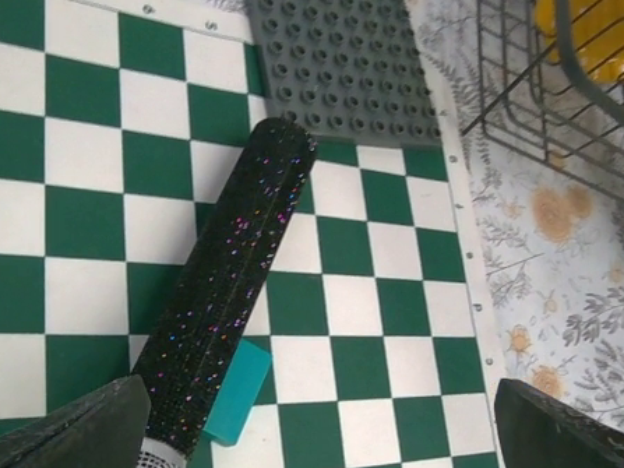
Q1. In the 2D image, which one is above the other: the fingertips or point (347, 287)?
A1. point (347, 287)

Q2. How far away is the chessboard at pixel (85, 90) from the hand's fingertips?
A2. ~24.4 cm

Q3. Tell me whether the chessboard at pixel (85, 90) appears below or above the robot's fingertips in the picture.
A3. above

